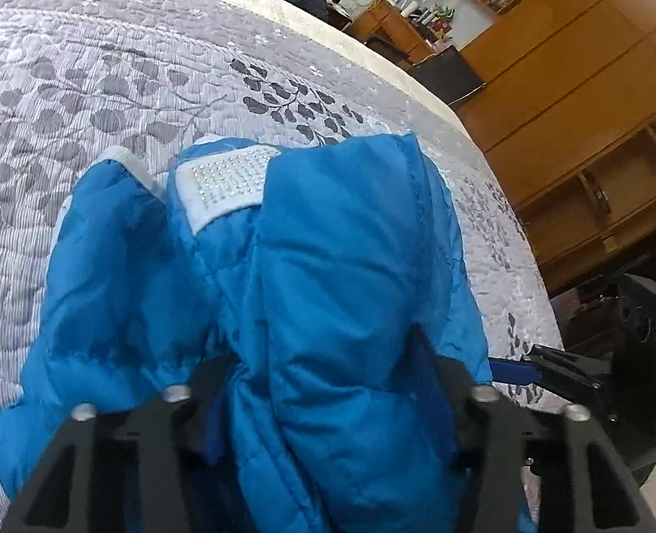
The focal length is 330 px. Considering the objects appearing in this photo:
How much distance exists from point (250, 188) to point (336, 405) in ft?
0.277

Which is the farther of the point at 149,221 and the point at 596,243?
the point at 596,243

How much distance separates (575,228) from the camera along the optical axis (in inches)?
60.04

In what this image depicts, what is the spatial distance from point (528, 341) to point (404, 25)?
262.5cm

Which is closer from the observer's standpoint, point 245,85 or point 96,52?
point 96,52

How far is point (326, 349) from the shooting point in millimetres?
91

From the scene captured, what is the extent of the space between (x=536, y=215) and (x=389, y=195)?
2025mm

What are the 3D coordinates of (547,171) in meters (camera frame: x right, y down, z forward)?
(1.158, -0.487, 1.410)

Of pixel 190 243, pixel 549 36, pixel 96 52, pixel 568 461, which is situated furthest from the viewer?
pixel 549 36

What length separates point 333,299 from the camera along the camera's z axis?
3.81 inches

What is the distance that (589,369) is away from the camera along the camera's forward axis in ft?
0.588

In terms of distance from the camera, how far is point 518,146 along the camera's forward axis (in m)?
1.524

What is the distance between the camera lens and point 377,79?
546 mm

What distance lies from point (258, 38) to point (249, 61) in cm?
7.2

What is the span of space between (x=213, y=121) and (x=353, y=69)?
0.350 meters

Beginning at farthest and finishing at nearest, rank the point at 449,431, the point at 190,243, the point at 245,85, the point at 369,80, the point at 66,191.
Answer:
1. the point at 369,80
2. the point at 245,85
3. the point at 66,191
4. the point at 190,243
5. the point at 449,431

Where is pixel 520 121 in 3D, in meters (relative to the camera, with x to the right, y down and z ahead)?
(1.082, -0.804, 1.499)

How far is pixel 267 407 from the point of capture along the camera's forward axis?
0.095 meters

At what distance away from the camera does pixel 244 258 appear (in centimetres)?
11.2

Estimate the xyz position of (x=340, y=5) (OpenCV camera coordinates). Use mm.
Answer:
(106, -2202, 2156)

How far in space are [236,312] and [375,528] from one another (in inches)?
3.42

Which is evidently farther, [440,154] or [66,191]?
[440,154]

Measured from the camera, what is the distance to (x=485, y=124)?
65.60 inches
